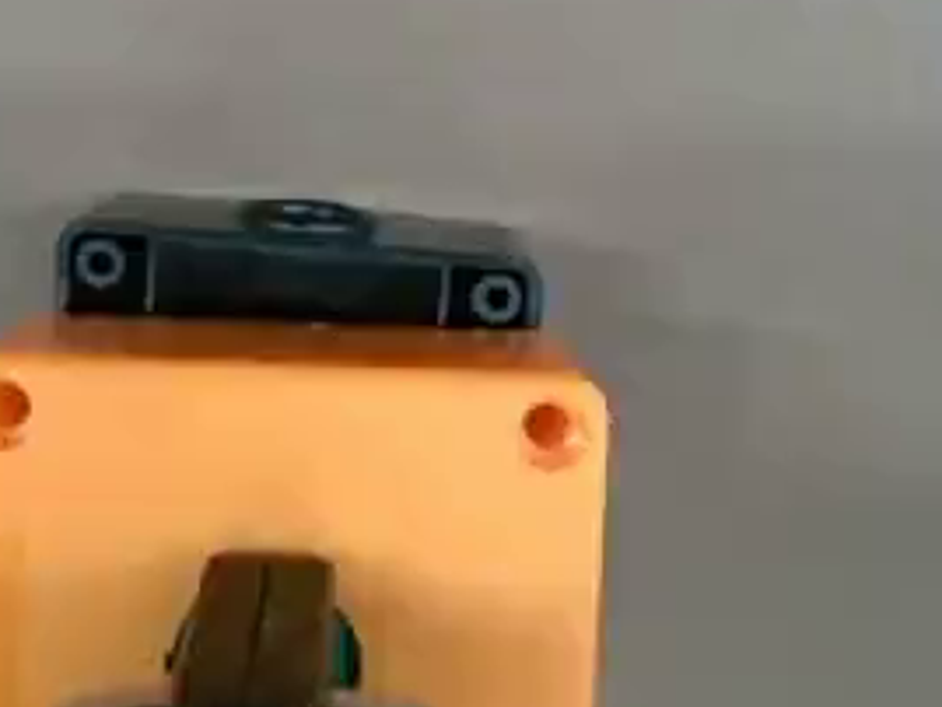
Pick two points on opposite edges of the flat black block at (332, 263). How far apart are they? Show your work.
True size ≈ 6.8 cm
Edge pixels: (57, 253), (536, 271)
Size in the image = √((536 − 57)² + (271 − 253)²) = 479 px
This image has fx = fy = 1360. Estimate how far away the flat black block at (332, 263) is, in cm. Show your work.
Depth = focal length × true size / size in the image = 1360 × 6.8 / 479 = 19.3 cm
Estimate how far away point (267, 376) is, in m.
0.165
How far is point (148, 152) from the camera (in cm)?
22.2
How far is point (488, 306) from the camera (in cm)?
19.5
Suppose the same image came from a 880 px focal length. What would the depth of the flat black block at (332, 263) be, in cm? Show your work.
Depth = focal length × true size / size in the image = 880 × 6.8 / 479 = 12.5 cm
